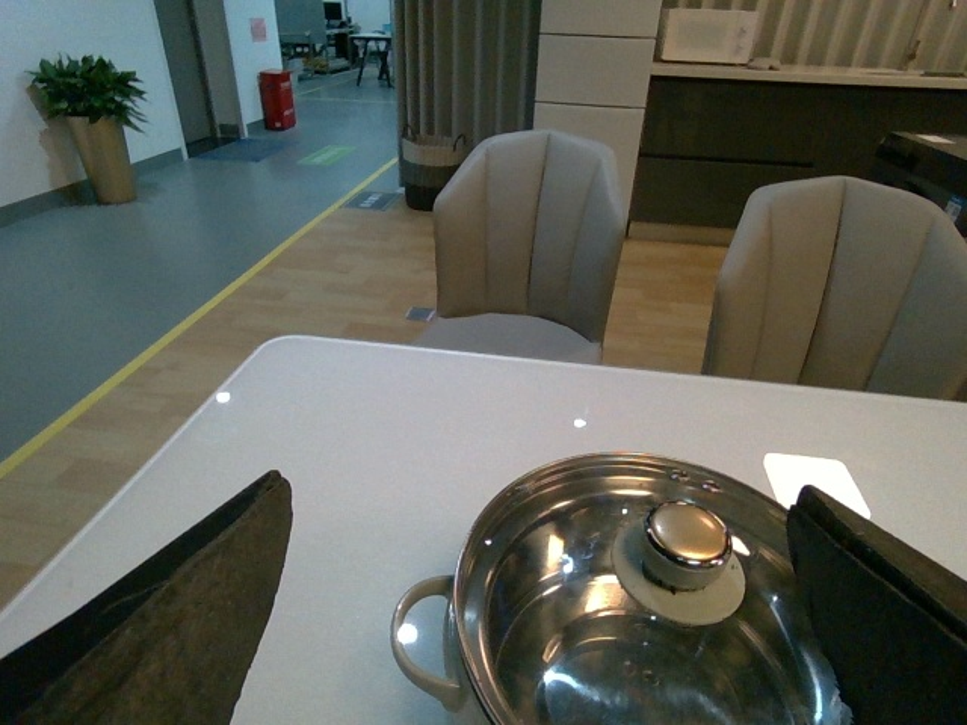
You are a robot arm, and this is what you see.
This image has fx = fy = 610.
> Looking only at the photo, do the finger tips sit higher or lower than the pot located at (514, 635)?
The finger tips are higher in the photo.
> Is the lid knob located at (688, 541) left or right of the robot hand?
My answer: right.
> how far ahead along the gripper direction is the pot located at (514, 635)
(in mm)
Estimated 167 mm.
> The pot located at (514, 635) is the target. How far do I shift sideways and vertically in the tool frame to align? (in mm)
Move the gripper 12 mm right and 263 mm down.
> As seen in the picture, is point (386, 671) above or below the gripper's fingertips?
In the picture, point (386, 671) is below the gripper's fingertips.
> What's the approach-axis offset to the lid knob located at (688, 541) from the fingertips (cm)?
About 14.0 cm.
